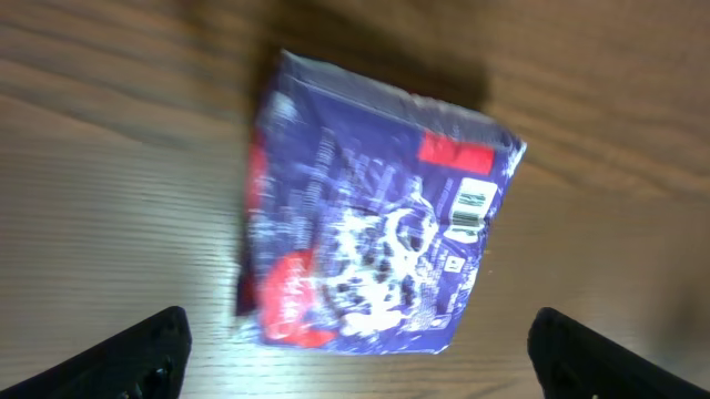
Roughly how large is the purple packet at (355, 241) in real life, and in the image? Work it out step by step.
Real span ≈ 12.3 cm
Edge pixels: (321, 348), (405, 92)
Apparent span = sqrt((405 - 321)^2 + (348 - 92)^2) = 269 px
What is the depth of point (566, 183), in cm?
25.0
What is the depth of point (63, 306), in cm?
18.7
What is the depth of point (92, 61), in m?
0.15
